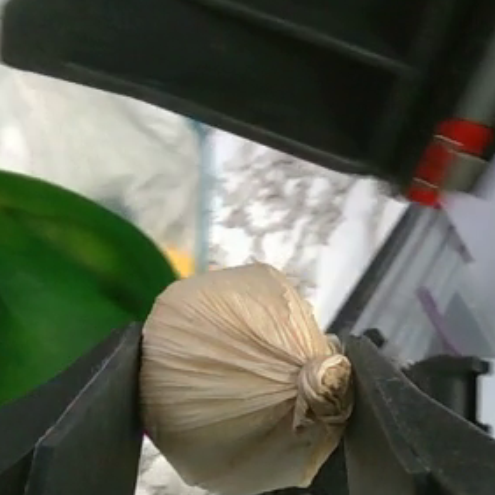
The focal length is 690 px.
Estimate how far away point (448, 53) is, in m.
0.127
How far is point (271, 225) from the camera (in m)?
0.581
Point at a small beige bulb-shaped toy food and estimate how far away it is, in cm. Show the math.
Pixel: (248, 399)
Edge pixels: (226, 270), (263, 490)
Size in pixels = √((263 − 226)² + (490 − 270)²) = 223 px
Real size ≈ 4.4 cm
Distance = focal length × real size / size in pixels = 690 × 4.4 / 223 = 13.6 cm
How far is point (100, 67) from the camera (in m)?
0.137
